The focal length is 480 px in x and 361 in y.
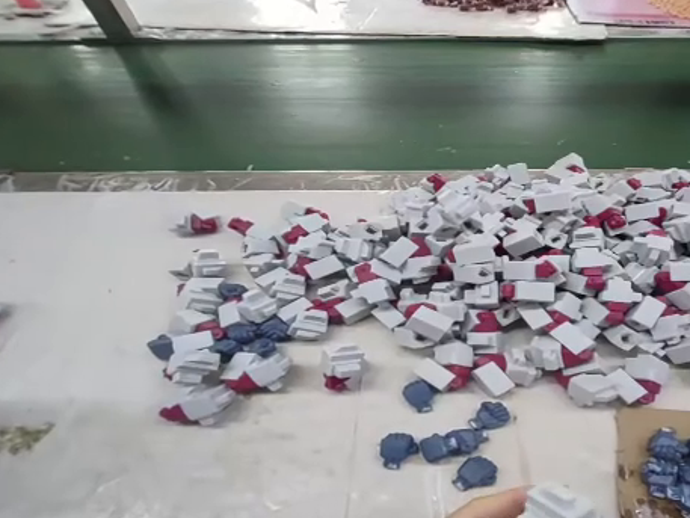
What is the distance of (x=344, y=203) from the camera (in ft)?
1.421

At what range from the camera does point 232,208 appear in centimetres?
44.5

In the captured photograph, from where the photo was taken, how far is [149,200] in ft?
1.547

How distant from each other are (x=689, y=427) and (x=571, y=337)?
97mm

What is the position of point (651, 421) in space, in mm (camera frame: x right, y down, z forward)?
(174, 124, 231)

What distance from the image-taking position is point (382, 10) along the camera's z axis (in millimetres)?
828

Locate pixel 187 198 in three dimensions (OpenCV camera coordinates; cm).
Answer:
(-12.9, -6.7, 47.2)

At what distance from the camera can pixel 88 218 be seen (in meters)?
0.459

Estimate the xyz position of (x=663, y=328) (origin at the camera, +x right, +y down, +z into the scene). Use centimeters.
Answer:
(19.1, 5.4, 24.9)

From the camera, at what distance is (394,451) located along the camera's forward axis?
0.244 meters

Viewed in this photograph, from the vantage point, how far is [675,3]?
0.741 metres

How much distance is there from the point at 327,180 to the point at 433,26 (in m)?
0.473

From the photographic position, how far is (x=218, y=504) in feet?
0.814

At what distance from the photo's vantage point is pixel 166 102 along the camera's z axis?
2.977 ft
